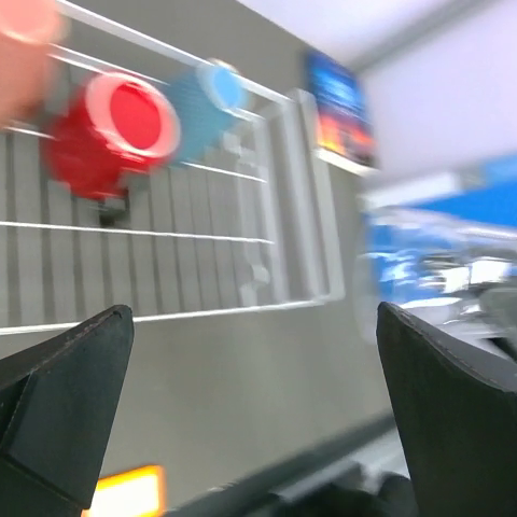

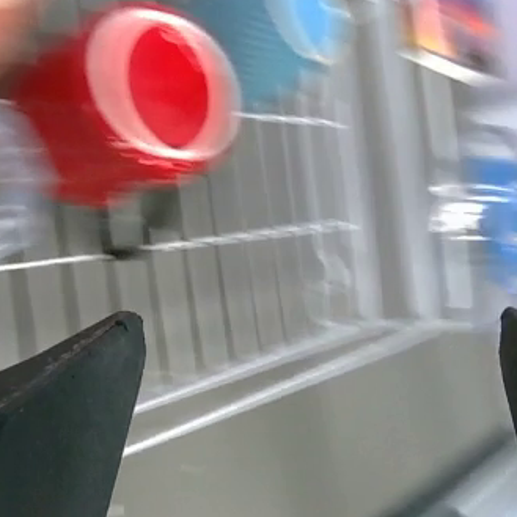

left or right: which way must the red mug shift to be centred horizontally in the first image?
right
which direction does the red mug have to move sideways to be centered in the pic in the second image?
right
